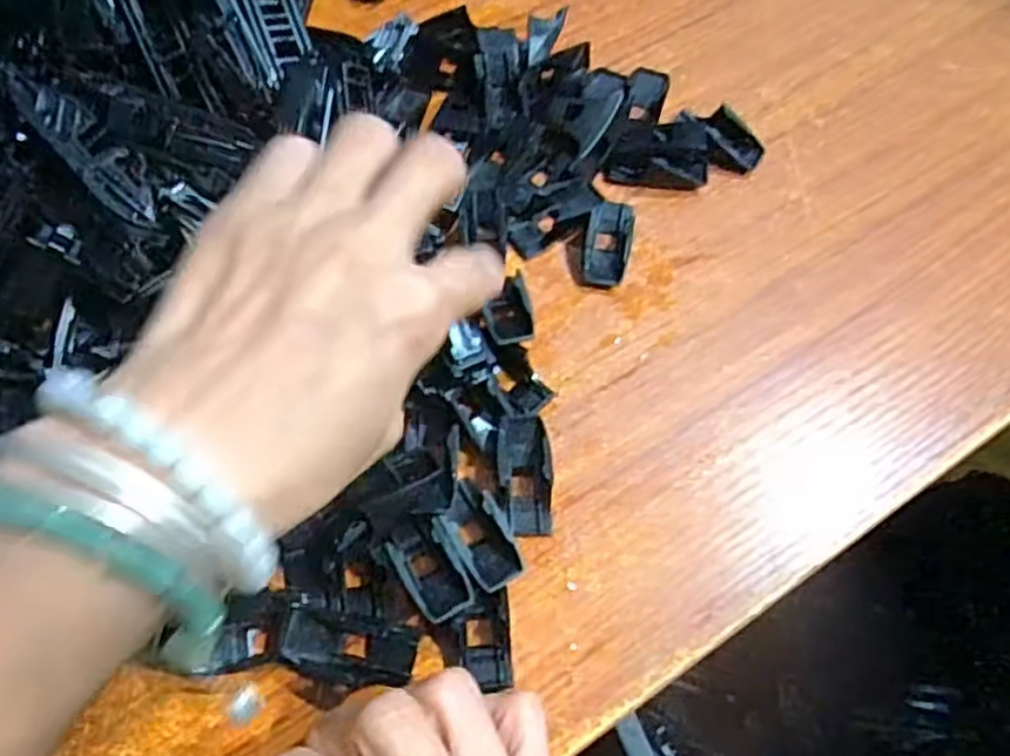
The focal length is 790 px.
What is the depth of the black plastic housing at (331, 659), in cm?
24.2
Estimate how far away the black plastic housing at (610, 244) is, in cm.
31.9
